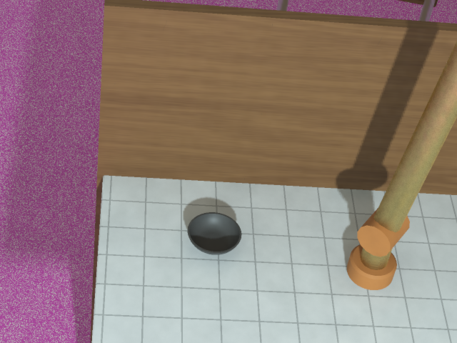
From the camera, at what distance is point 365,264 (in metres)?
1.679

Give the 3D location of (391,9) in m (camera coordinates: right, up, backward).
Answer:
(0.583, 0.578, -3.793)

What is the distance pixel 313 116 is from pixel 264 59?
5.79 inches

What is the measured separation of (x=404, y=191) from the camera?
1.545 metres

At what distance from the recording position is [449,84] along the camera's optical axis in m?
1.394

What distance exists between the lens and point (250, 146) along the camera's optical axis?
177.0 centimetres

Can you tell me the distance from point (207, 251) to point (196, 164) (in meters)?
0.182

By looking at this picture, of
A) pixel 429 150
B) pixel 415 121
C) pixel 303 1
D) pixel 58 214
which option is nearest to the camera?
pixel 429 150

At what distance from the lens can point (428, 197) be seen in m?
1.860

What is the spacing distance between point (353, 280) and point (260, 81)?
0.351 m

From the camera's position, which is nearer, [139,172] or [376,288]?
[376,288]

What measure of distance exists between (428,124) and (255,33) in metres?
0.314

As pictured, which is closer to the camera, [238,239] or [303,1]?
[238,239]

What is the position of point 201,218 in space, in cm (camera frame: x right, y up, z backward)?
(-4.4, -7.6, -173.5)

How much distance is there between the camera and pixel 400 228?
1630mm

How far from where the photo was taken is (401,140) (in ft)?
5.818

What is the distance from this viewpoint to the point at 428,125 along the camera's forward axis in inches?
57.14
